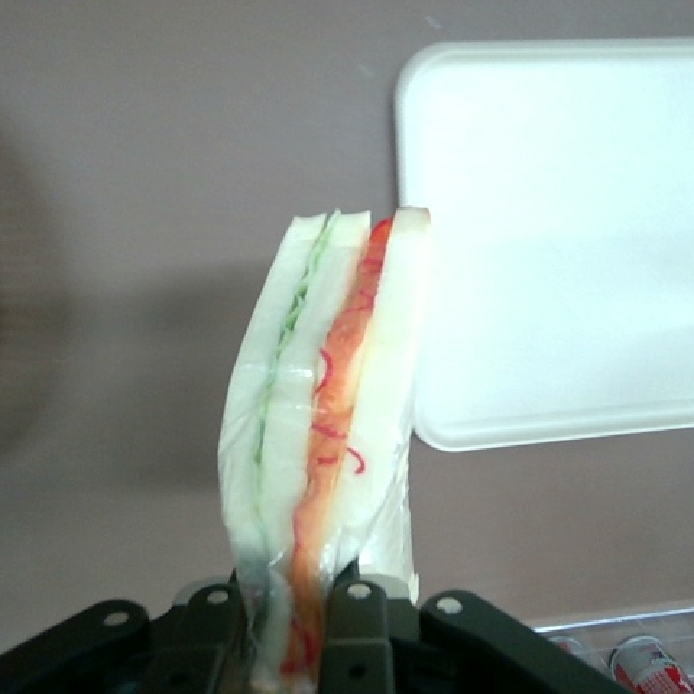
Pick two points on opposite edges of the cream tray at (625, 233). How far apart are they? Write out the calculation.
True size ≈ 27.3 cm
Edges: (617, 42), (627, 432)
Apparent size = √((627 - 617)² + (432 - 42)²) = 390 px
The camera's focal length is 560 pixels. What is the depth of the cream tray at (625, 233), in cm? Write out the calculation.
Depth = focal length × true size / apparent size = 560 × 27.3 / 390 = 39.2 cm
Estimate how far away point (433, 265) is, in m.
0.38
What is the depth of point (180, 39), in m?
0.33
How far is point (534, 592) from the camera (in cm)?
45.8
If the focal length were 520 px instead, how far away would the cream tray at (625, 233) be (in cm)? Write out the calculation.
Depth = focal length × true size / apparent size = 520 × 27.3 / 390 = 36.4 cm
